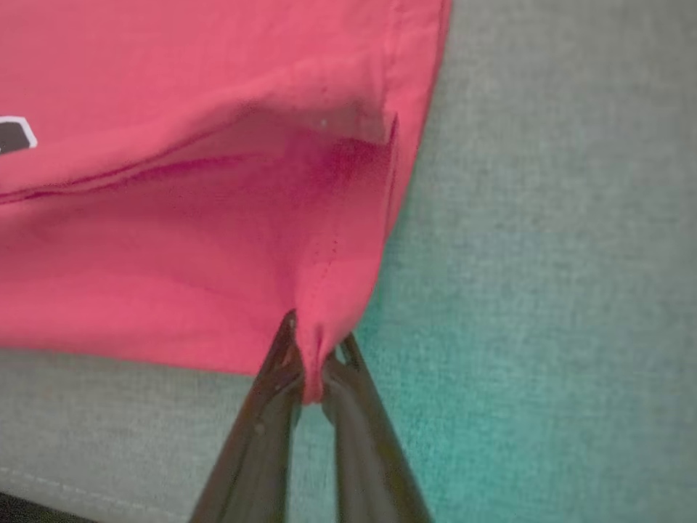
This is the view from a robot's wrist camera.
Operator: Measure the point at (10, 19) to the point at (460, 180), straight line.
A: 2 inches
B: 4 inches
C: 8 inches
D: 17 inches
Robot: C
Operator: How much extra depth does the point at (10, 19) have over the point at (460, 180)? Measure in inches. Roughly is fine.
Robot: 1 inch
Operator: What is the true 3D distance from the point at (410, 426) to the point at (262, 38)?
A: 10 inches
B: 6 inches
Robot: B
Operator: Of the point at (52, 78) and the point at (410, 426), which has the smaller depth?
A: the point at (410, 426)
B: the point at (52, 78)
Robot: A
